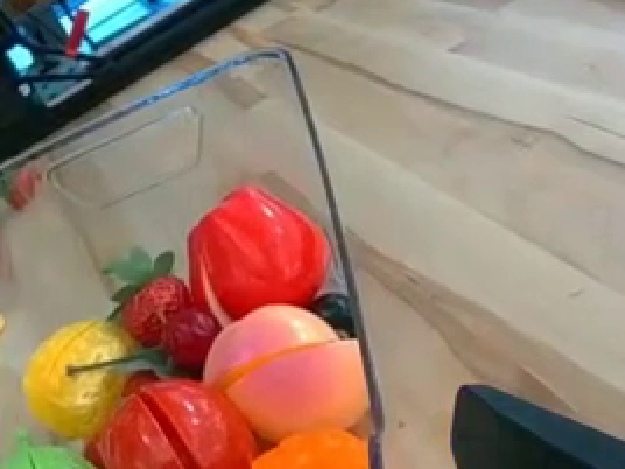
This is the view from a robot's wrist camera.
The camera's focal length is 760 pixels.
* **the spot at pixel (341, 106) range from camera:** 19.6 inches
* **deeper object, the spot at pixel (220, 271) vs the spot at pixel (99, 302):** the spot at pixel (99, 302)
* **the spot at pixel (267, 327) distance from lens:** 10.4 inches
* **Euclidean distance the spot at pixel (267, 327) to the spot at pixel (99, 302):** 7.4 inches
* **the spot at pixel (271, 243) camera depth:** 11.9 inches
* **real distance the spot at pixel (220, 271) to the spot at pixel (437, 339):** 3.4 inches
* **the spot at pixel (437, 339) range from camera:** 11.9 inches
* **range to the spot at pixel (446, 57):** 19.5 inches
